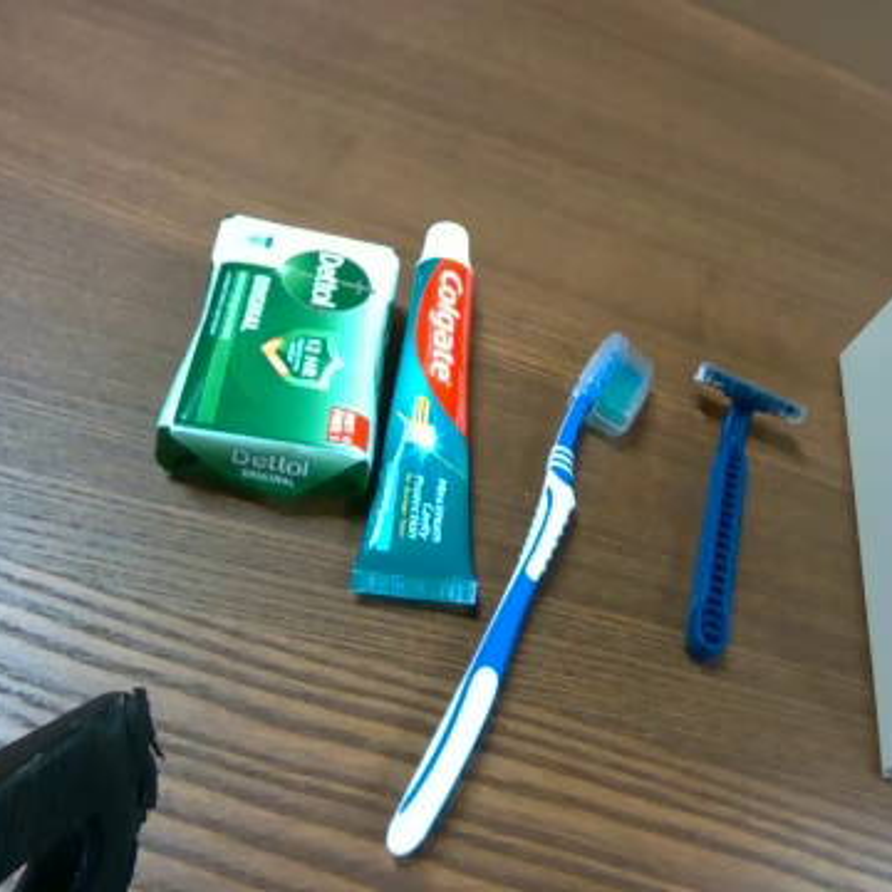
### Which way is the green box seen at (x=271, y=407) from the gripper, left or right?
For the green box seen at (x=271, y=407), it's left.

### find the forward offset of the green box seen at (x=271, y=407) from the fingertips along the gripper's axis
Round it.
0.13 metres in the pointing direction.

